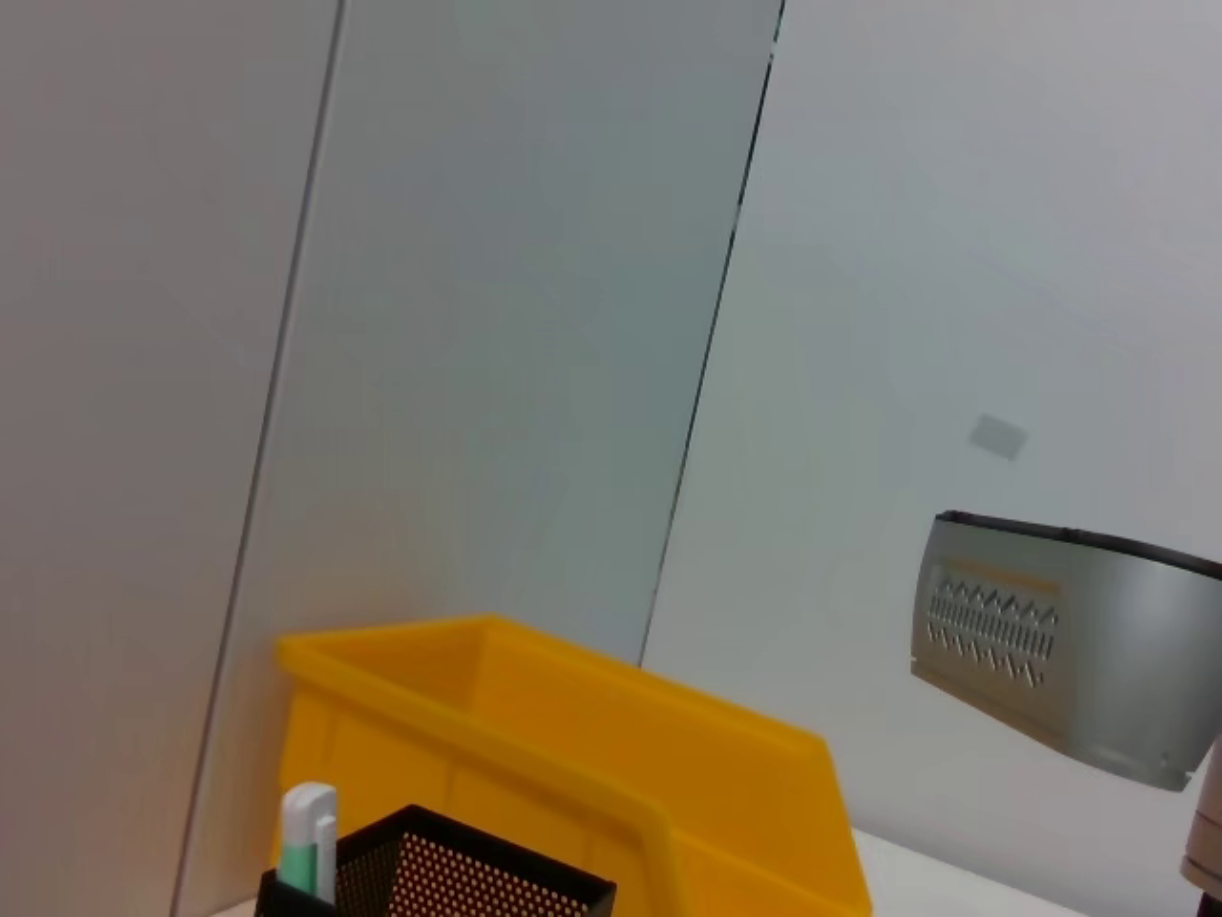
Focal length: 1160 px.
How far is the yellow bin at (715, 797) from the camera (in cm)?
46.7
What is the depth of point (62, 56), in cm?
34.4
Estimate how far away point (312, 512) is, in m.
0.48
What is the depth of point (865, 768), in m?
0.77
